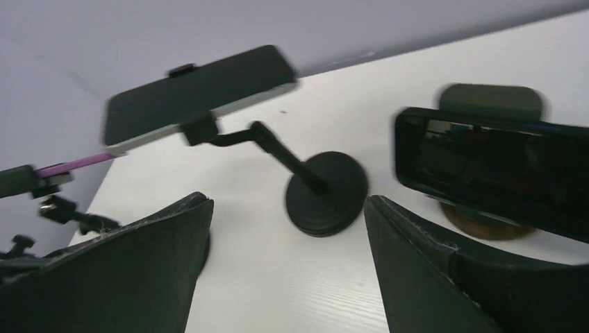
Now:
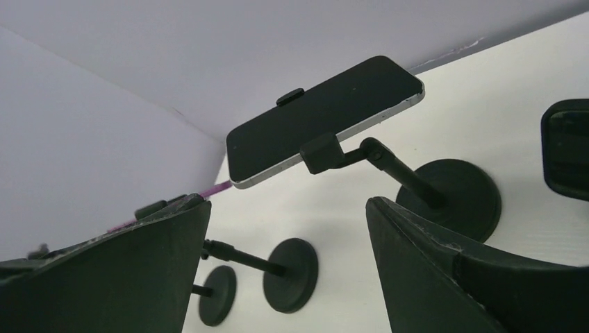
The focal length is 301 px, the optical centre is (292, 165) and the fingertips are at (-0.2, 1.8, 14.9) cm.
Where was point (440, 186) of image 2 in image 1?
[324, 175]
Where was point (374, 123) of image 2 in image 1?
[251, 104]
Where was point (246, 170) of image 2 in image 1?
[121, 135]
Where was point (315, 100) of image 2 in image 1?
[203, 76]
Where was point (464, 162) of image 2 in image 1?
[346, 156]
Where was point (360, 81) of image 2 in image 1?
[246, 64]
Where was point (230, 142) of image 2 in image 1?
[111, 107]
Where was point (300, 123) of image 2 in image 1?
[183, 96]
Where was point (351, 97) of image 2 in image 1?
[235, 78]
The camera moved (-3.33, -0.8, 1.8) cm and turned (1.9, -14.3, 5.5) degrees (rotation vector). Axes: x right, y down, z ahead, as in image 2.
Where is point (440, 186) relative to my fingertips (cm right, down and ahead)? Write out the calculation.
Same point in image 1: (324, 175)
Lens distortion: small
Without the rotation = (324, 175) rotated by (-1.9, 14.3, -5.5) degrees = (405, 179)
Disparity in x = 405 − 440 = -35 px
Pixels from centre = 405 − 292 = 113 px
Depth = (focal length × move right − pixels from centre × move ahead) / disparity = (301 × (-3.33) − 113 × 1.8) / (-35) = (-1002.33 − 203.4) / (-35) = -1205.73 / (-35) = 34.4 cm
Right of the camera ≈ 17.1 cm
Down from the camera ≈ 2.4 cm
From the fingertips = (right, down, depth) − fingertips = (17.1, 2.4, 34.4) − (-0.2, 1.8, 14.9) = (17.3, 0.6, 19.5) cm
Between the fingers? no
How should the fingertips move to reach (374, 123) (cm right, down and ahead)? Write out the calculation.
Same point in image 1: (251, 104)
Lens distortion: small
Without the rotation = (251, 104) rotated by (-1.9, 14.3, -5.5) degrees = (321, 115)
Disparity in x = 321 − 374 = -53 px
Pixels from centre = 321 − 292 = 29 px
Depth = (focal length × move right − pixels from centre × move ahead) / disparity = (301 × (-3.33) − 29 × 1.8) / (-53) = (-1002.33 − 52.2) / (-53) = -1054.53 / (-53) = 19.9 cm
Right of the camera = (x − centre x) × depth / focal length = (374 − 292) × 19.9 / 301 = 5.4 cm
Down from the camera = (y − centre y) × depth / focal length = (123 − 165) × 19.9 / 301 = -2.8 cm
From the fingertips = (right, down, depth) − fingertips = (5.4, -2.8, 19.9) − (-0.2, 1.8, 14.9) = (5.6, -4.6, 5.0) cm
Between the fingers? no
